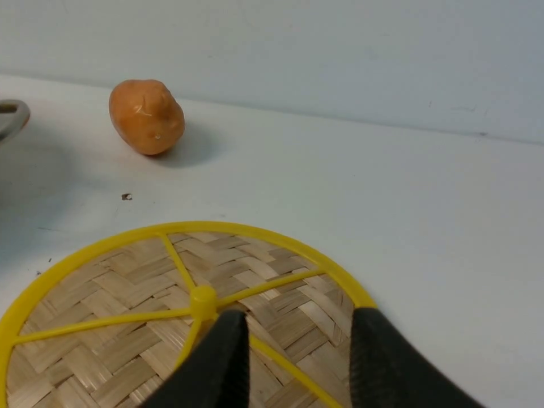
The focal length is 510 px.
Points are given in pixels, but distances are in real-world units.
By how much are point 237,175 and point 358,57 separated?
0.667 ft

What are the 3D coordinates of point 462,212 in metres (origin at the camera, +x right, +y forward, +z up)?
(0.169, 0.453, -0.007)

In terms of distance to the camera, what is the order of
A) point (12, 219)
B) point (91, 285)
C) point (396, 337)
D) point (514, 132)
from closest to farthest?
1. point (396, 337)
2. point (91, 285)
3. point (12, 219)
4. point (514, 132)

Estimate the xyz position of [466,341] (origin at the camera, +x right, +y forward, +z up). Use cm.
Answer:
(12.5, 32.6, -8.8)

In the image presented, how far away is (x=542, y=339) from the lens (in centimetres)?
33.1

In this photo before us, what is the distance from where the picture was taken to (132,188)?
0.443 m

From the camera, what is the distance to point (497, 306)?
1.164ft

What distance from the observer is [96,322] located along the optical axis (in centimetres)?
27.8

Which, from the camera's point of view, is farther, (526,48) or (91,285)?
(526,48)

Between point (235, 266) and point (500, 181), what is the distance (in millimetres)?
315

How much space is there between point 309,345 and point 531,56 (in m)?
0.429

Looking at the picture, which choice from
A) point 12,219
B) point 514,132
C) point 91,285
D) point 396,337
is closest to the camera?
point 396,337

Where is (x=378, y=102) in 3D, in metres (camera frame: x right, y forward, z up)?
(0.122, 0.591, 0.116)

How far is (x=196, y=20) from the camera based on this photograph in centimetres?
56.1

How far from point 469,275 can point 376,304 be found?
0.316 feet

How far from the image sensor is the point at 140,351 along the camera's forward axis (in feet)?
0.853

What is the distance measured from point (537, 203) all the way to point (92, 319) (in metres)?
0.403

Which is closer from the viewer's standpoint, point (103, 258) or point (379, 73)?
point (103, 258)

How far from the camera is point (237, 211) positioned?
42.7cm

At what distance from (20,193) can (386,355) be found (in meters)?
0.401

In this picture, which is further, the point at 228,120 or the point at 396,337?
the point at 228,120

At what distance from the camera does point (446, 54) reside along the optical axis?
0.548 m

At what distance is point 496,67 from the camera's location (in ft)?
1.802
